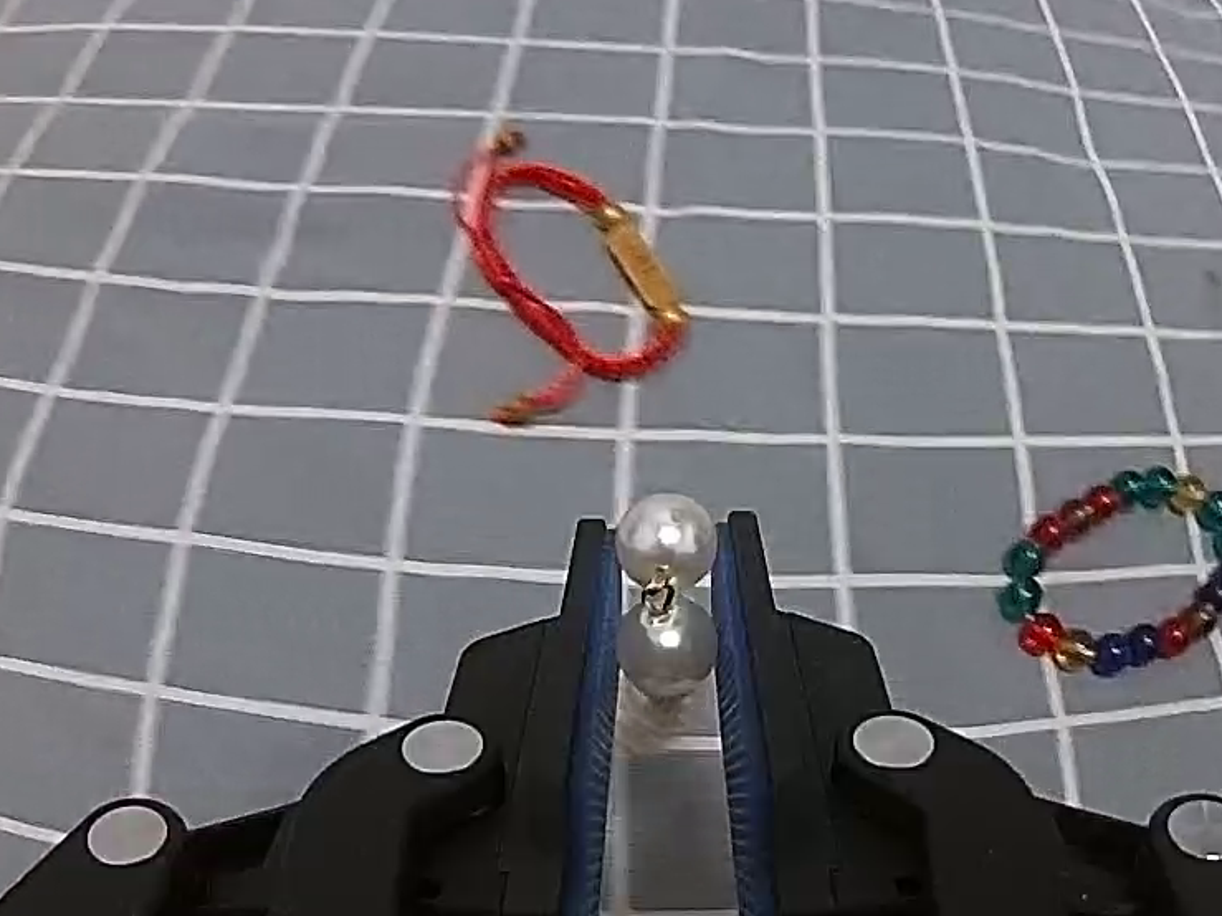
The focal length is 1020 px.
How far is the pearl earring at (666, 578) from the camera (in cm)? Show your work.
Real size ≈ 2.8 cm
Edge pixels: (666, 495), (666, 705)
Size in the image = 705 - 495 = 210 px
Distance from the camera = focal length × real size / size in the image = 1020 × 2.8 / 210 = 13.6 cm
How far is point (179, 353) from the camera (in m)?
0.242
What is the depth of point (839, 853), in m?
0.067
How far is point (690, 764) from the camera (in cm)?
19.4
